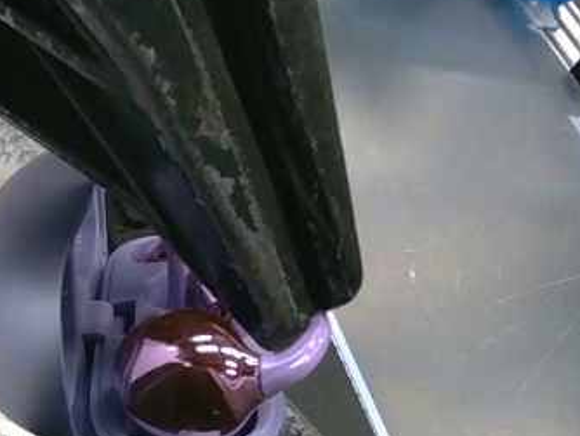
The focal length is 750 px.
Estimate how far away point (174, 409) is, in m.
0.09
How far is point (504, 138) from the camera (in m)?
0.64
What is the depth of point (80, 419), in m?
0.10
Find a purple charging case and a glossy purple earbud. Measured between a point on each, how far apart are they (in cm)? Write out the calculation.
Purple charging case: pixel (52, 290), depth: about 9.4 cm
Glossy purple earbud: pixel (195, 381), depth: about 8.9 cm
Gap across the image: about 2.1 cm
Depth gap = 9.4 - 8.9 = 0.5 cm
Total distance = sqrt(gap across the image^2 + depth gap^2) = sqrt(2.1^2 + 0.5^2) = 2.2 cm
